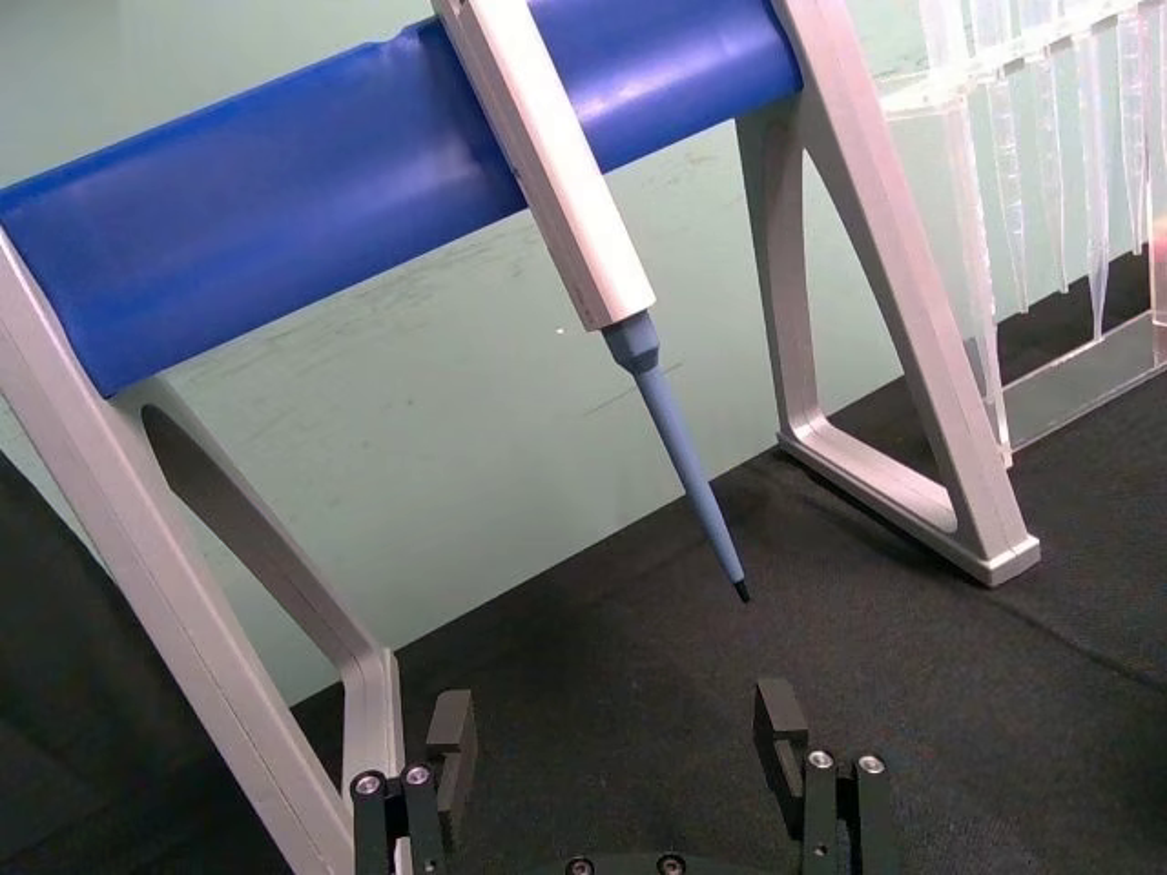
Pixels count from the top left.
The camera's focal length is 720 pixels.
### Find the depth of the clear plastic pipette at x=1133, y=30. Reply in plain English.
0.346 m or so.

